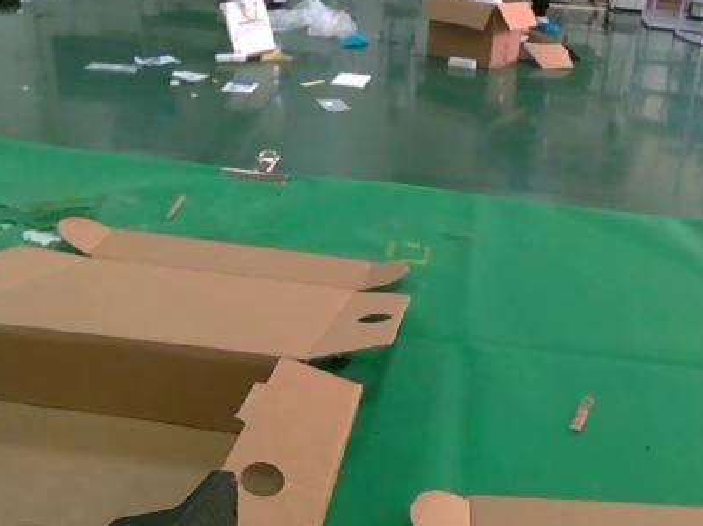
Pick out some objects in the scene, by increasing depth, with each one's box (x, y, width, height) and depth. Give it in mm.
flattened brown cardboard: [57, 217, 351, 73]; 587 mm
metal binder clip: [222, 149, 66, 35]; 796 mm

